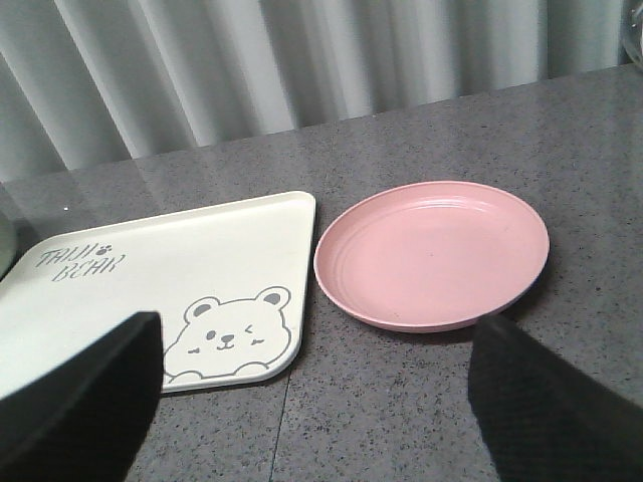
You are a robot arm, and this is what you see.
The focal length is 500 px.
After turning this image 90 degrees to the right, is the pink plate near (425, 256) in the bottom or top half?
bottom
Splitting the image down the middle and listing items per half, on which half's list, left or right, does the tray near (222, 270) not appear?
right
